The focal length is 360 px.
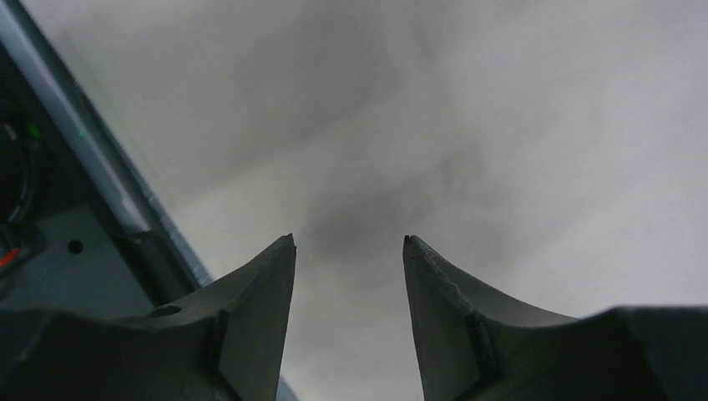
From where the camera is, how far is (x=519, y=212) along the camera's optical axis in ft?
0.563

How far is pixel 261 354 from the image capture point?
0.092 metres

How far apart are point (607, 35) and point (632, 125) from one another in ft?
0.142

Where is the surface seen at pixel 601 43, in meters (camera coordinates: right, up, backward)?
(0.114, 0.073, -0.163)

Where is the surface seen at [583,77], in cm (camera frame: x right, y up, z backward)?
(10.7, 5.7, -16.5)

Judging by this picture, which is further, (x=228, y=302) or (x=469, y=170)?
(x=469, y=170)

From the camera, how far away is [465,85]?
6.40 inches

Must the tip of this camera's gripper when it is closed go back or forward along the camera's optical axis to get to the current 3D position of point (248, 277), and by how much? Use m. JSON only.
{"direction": "back", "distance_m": 0.053}

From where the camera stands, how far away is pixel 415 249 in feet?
0.403

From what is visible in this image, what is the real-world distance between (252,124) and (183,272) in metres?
0.074

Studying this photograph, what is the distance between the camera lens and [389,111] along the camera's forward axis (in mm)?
162

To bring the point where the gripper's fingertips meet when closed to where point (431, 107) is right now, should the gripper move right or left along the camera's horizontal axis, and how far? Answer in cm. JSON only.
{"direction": "right", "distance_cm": 3.7}

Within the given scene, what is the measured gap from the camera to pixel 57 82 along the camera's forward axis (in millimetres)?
149

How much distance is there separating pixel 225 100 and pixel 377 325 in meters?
0.126

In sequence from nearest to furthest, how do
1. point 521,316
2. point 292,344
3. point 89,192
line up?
point 521,316, point 89,192, point 292,344

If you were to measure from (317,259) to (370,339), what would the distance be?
1.89 inches

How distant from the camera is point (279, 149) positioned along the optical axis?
16.2 cm

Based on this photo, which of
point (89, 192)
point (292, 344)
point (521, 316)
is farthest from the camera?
point (292, 344)

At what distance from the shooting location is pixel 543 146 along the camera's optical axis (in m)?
0.168

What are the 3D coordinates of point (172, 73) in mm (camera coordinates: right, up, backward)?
(-78, 55, -155)

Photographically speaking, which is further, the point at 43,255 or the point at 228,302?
the point at 43,255

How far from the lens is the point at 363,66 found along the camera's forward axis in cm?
15.9

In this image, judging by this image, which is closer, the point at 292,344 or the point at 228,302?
the point at 228,302

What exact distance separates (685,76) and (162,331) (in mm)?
230

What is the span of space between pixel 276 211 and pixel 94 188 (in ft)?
0.256

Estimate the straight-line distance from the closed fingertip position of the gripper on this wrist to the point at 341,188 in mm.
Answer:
28

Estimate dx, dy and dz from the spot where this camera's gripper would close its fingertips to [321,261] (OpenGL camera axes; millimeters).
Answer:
(-13, -11, -20)
